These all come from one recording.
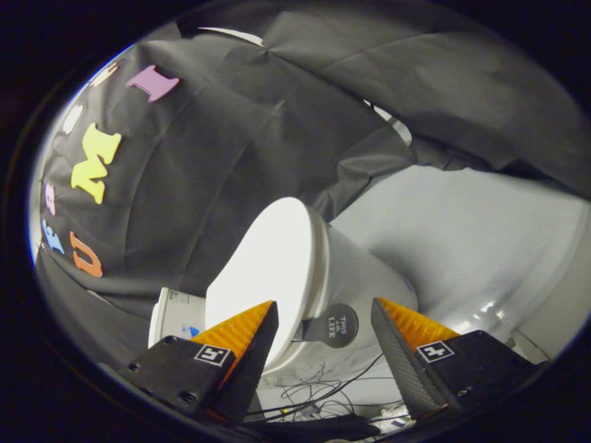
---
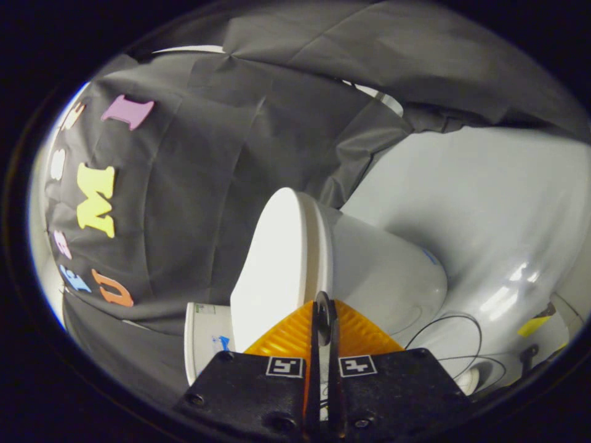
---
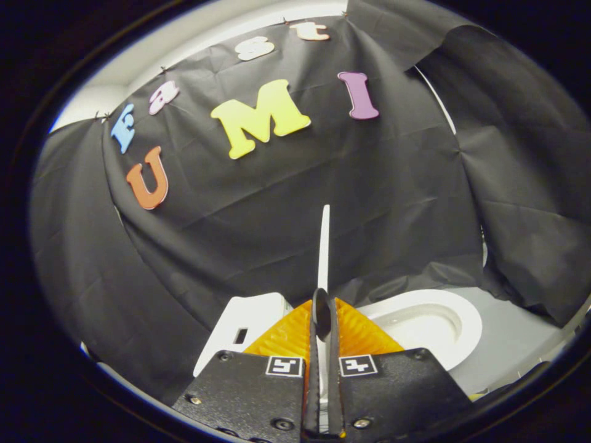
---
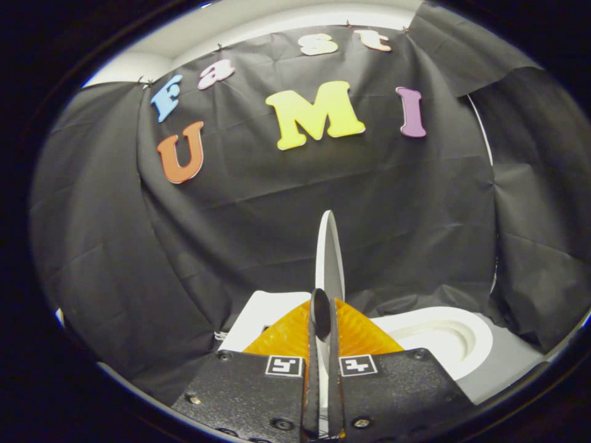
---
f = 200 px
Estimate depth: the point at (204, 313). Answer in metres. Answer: 1.187
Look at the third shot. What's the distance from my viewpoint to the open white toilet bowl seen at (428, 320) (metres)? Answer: 0.422
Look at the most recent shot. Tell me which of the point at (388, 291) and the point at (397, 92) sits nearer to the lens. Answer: point at (397, 92)
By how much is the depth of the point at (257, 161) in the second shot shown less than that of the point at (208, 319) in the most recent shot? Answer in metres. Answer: 0.282
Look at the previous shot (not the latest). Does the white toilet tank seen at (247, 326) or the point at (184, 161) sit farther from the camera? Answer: point at (184, 161)
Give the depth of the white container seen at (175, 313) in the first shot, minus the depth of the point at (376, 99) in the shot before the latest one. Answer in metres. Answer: -0.296
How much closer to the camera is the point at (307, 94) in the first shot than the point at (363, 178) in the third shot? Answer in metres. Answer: 0.219
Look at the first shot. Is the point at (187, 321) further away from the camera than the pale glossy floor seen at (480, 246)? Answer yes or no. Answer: Yes.
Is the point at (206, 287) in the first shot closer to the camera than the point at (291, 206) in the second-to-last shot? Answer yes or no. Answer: No.
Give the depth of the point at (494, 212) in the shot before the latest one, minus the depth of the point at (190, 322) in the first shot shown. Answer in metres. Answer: 0.118
